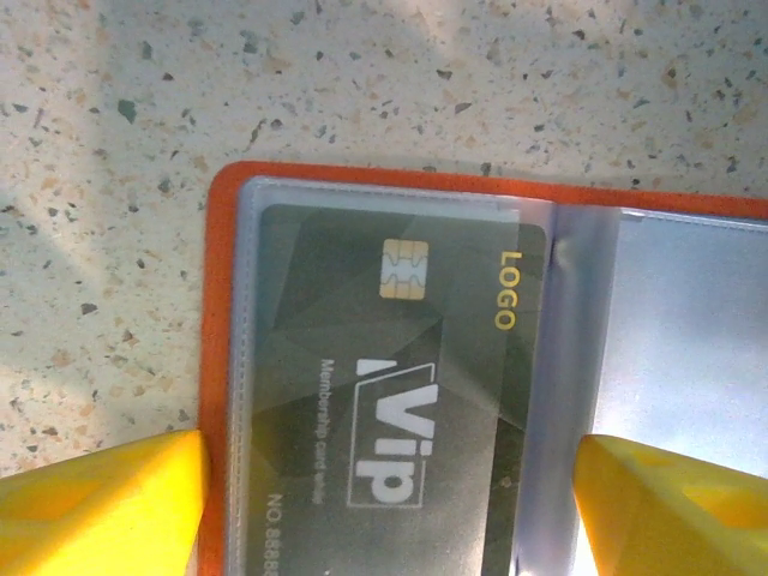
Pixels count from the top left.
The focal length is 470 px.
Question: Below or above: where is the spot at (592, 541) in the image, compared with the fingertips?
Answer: below

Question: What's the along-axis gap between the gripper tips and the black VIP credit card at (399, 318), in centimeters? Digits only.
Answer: 0.9

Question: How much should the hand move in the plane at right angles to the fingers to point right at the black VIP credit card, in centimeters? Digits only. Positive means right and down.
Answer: [+0.1, -2.7]

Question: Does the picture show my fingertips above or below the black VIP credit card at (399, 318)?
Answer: below

